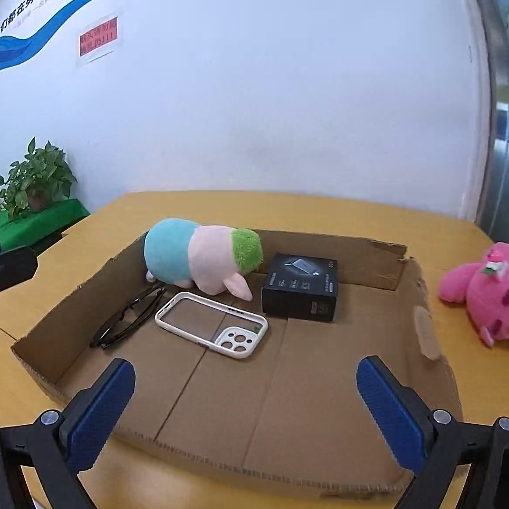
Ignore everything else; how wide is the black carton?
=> 9.6 centimetres
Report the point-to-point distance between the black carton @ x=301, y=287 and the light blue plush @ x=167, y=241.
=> 19.6 centimetres
